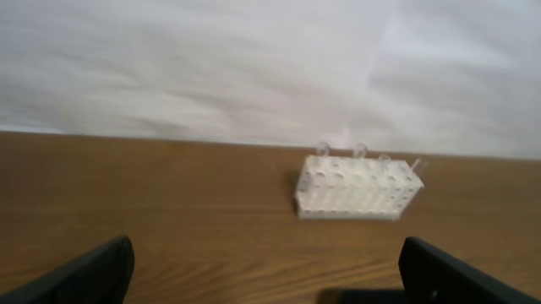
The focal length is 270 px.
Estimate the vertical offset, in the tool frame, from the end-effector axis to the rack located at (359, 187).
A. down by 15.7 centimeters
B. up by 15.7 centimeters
A.
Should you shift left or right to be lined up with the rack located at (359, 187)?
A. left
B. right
B.
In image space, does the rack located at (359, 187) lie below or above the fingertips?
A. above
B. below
A.
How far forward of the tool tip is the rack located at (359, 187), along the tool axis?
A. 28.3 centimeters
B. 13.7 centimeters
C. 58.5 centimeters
A.
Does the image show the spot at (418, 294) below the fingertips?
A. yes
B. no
A.
